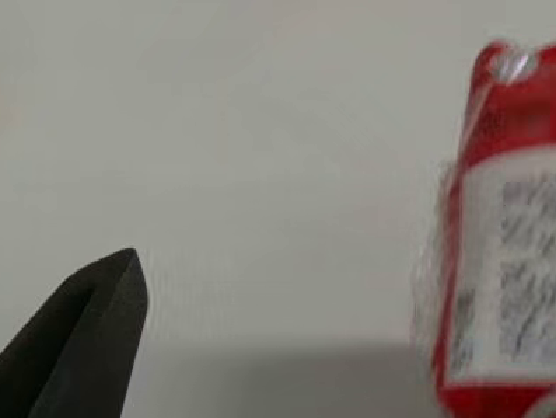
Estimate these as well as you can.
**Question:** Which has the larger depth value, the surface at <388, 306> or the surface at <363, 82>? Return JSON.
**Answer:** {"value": "surface at <363, 82>"}

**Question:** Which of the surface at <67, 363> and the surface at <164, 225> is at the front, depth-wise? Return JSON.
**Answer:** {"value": "surface at <67, 363>"}

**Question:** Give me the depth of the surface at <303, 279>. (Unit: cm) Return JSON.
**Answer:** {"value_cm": 20.6}

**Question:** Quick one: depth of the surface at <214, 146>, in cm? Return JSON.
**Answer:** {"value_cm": 23.8}

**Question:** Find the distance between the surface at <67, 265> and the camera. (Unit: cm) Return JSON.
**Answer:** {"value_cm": 22.5}

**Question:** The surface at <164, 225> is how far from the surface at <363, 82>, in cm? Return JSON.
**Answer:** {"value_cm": 6.3}

